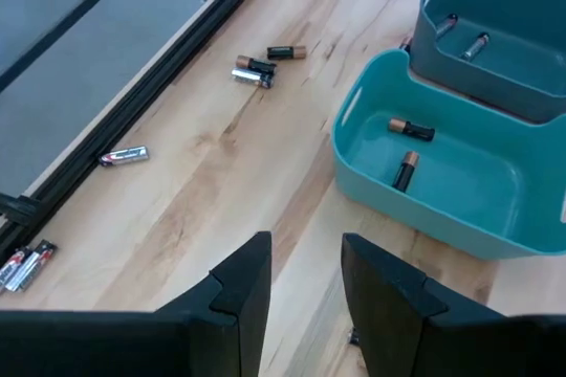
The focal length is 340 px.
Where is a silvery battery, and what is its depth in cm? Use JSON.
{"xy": [131, 155], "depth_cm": 35.4}
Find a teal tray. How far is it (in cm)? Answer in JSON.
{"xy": [499, 167], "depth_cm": 35.0}
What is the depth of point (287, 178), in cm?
35.3
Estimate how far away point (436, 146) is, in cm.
36.2
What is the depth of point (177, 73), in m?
0.410
